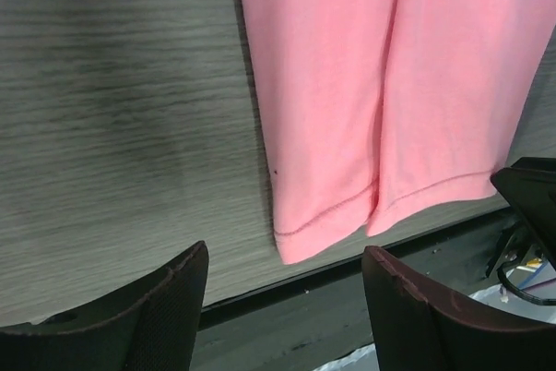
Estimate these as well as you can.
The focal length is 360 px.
How far forward until the jaws are level with the pink cloth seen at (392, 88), in m?
0.08 meters

Say whether the pink cloth is left of the gripper.
no

